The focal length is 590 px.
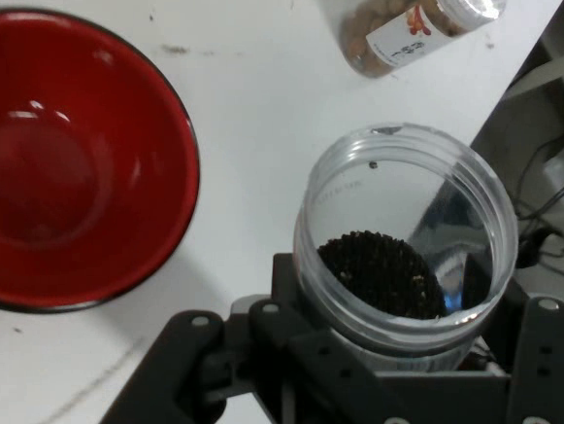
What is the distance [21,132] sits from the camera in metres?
0.336

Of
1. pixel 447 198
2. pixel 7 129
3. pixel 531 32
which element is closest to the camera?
pixel 447 198

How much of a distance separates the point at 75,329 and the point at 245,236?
0.127m

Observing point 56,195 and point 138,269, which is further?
point 56,195

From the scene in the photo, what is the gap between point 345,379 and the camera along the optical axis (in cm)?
10.7

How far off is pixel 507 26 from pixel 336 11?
0.231 metres

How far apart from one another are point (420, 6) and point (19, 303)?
1.058ft

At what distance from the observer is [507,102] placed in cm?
143.9

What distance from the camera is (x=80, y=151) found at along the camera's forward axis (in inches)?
13.82

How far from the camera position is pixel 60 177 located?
0.344m

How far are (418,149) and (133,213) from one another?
0.203 metres

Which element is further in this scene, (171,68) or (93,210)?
(171,68)

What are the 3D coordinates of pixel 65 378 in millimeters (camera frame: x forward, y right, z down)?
(339, -123, 95)

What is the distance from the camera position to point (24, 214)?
331 mm

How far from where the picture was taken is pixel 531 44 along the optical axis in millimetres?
638

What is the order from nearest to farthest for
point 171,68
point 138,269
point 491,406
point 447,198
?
1. point 491,406
2. point 447,198
3. point 138,269
4. point 171,68

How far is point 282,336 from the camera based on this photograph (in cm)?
13.0

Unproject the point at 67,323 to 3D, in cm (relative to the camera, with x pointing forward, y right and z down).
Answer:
(34.3, -12.4, 6.4)

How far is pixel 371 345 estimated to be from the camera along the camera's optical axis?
0.156 meters

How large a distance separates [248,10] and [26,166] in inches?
8.04

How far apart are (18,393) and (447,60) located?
1.477ft

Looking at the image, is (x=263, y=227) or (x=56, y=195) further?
(x=263, y=227)

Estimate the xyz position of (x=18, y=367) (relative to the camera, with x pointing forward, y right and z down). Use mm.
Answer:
(327, -144, 85)
